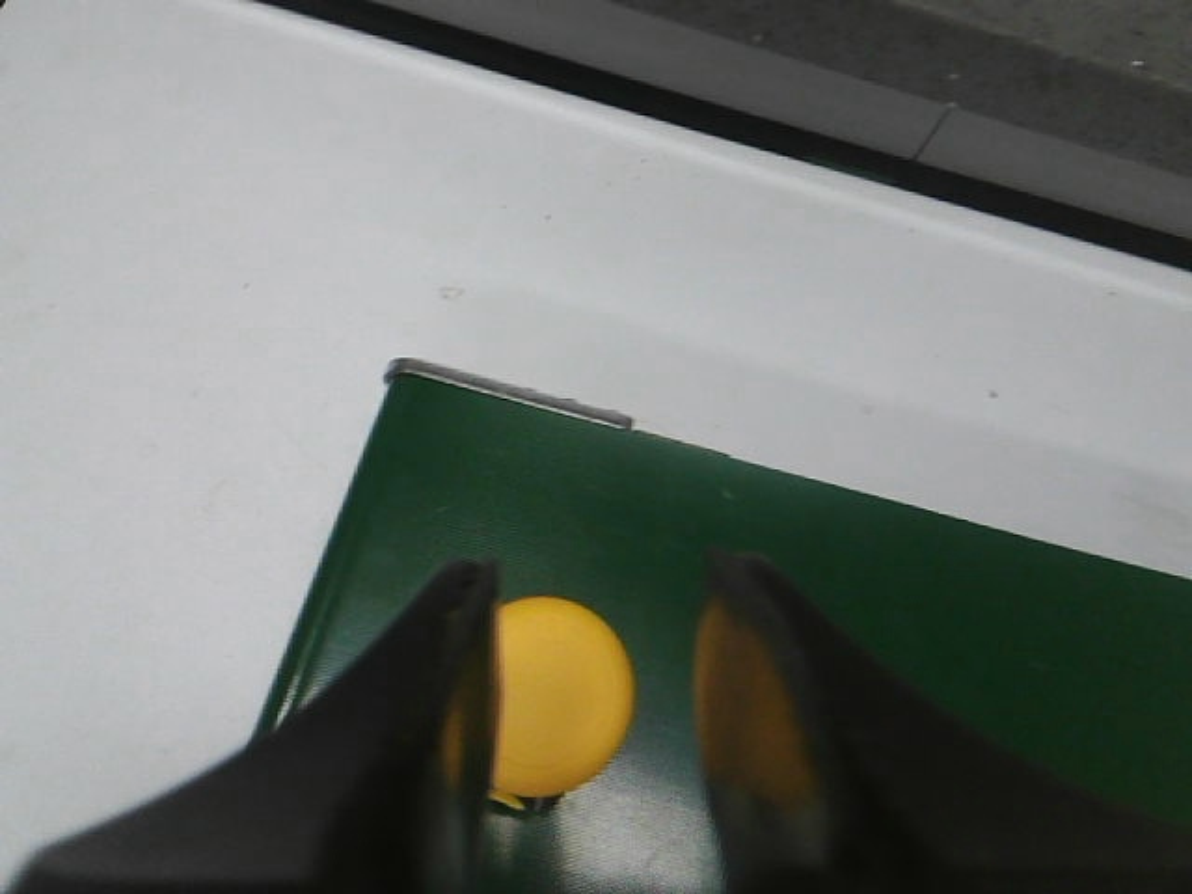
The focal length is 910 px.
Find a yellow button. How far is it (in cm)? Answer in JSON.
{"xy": [555, 695], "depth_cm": 18.8}
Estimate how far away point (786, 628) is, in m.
0.099
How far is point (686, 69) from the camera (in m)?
0.402
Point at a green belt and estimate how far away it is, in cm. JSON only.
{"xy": [894, 596], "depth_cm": 27.1}
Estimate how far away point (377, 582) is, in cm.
25.6
